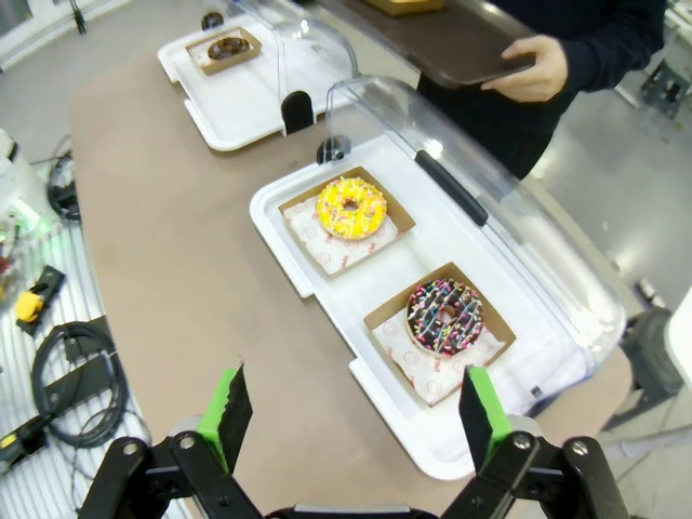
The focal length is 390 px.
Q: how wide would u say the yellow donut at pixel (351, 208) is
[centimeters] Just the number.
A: 9.4
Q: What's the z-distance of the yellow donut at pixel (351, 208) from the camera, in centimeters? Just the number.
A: 52.6
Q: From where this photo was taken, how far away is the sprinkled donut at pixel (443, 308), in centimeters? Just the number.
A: 44.8
